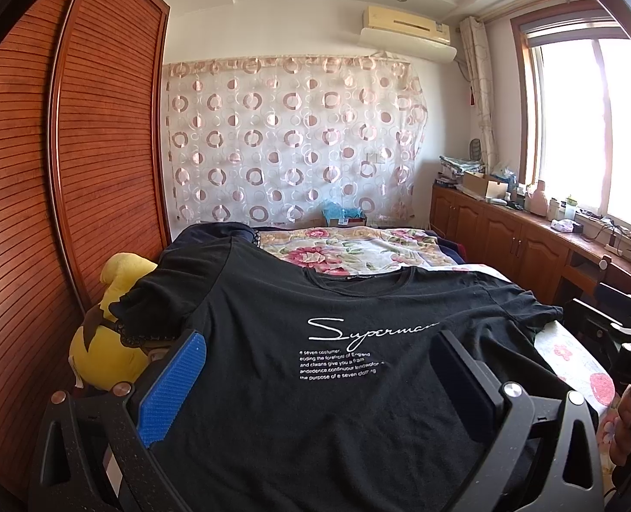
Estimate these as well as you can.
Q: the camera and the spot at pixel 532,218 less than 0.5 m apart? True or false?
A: False
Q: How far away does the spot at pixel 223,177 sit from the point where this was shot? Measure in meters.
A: 2.08 m
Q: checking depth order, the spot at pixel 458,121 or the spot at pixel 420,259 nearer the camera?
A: The spot at pixel 420,259
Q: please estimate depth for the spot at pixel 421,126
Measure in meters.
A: 2.04 m
